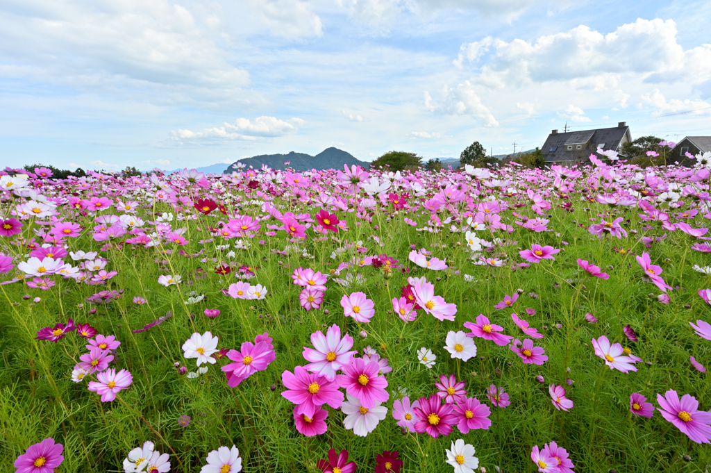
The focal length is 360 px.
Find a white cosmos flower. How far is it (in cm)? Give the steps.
Position in the image: (362, 416)
Edges: (341, 410), (382, 419)
Size in pixels = √((382 - 341)² + (419 - 410)²) = 42 px
Actual size ≈ 5.8 cm
Distance from the camera = focal length × actual size / size in pixels = 360 × 5.8 / 42 = 49.7 cm
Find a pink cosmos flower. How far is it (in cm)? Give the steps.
Position in the image: (310, 391)
Edges: (282, 380), (342, 403)
Size in pixels = √((342 - 282)² + (403 - 380)²) = 64 px
Actual size ≈ 8.8 cm
Distance from the camera = focal length × actual size / size in pixels = 360 × 8.8 / 64 = 49.5 cm
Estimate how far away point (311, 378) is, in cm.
49.7
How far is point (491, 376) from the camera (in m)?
0.53
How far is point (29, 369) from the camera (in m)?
0.54
